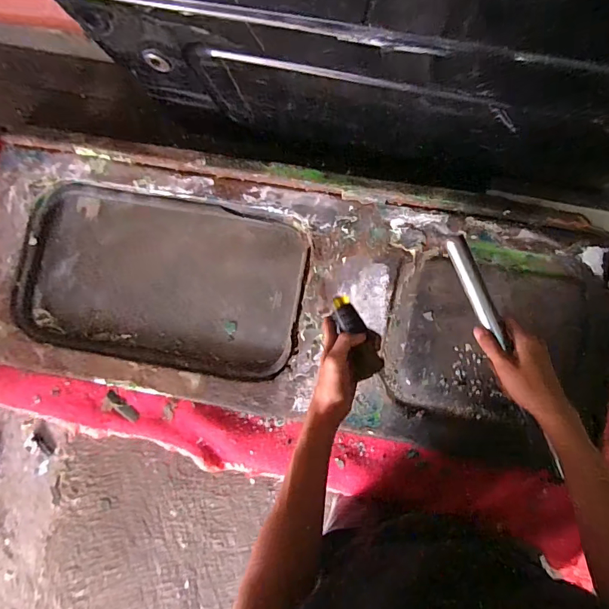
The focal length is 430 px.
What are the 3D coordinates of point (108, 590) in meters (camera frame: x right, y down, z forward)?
(-0.590, 0.885, 1.409)

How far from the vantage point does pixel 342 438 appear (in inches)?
27.09

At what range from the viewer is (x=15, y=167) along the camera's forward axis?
77.4 cm

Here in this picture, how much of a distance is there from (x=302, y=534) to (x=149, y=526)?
1.153m

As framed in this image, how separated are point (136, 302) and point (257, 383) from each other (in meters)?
0.241

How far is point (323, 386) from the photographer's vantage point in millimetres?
512

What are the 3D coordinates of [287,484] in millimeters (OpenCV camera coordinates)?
(-15, 200, 480)

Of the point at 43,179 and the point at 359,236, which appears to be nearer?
the point at 359,236

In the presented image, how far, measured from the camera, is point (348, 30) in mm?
459

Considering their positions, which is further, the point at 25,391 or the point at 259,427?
the point at 25,391

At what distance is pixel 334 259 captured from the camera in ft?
2.198

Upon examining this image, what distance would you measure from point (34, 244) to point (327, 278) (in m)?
0.478

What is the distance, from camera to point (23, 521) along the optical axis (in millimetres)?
1604

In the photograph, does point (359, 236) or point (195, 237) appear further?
point (195, 237)

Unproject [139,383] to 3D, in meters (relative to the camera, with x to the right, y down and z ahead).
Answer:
(-0.248, 0.125, 0.710)

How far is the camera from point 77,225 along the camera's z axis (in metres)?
0.766

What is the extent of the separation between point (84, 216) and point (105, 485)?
1048mm

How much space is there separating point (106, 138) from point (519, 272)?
689 mm

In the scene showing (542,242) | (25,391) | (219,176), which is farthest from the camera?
(25,391)

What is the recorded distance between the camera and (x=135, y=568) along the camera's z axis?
141.5 centimetres

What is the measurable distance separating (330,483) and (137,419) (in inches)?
13.44

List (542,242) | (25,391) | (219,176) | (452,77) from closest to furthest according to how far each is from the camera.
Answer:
(452,77)
(542,242)
(219,176)
(25,391)

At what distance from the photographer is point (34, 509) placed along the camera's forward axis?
1.613 metres
